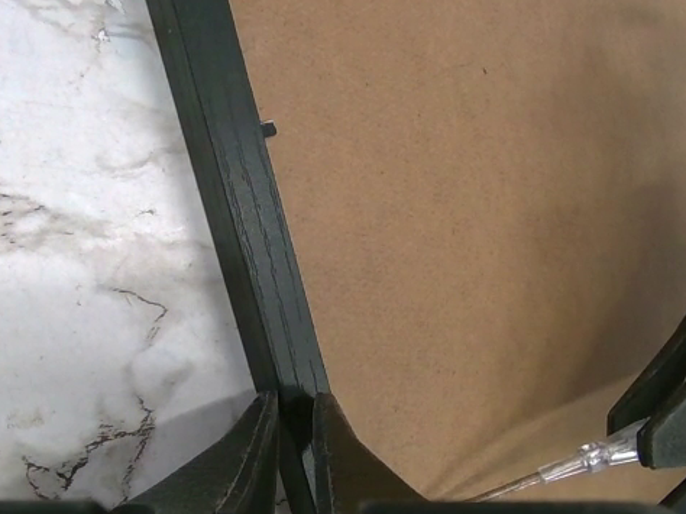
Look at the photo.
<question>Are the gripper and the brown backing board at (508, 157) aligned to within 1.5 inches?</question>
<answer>nope</answer>
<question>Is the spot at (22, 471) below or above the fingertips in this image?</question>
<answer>below</answer>
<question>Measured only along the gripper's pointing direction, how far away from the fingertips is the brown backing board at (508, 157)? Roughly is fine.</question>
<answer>10 centimetres</answer>
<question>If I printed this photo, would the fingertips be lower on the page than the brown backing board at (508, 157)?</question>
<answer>yep</answer>
